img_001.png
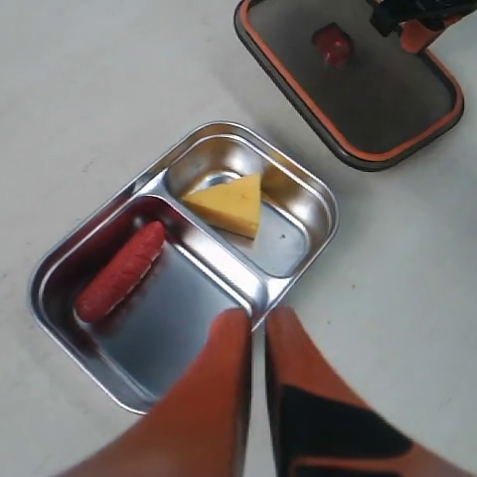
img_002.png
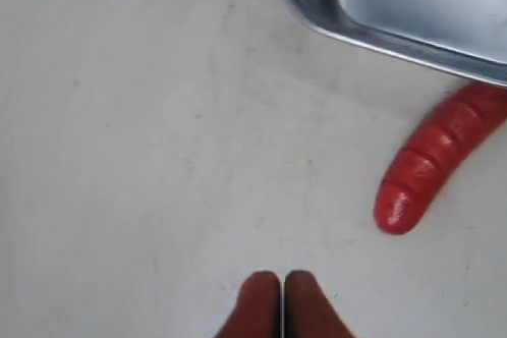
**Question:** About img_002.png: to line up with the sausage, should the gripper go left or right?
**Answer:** right

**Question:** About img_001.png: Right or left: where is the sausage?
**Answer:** left

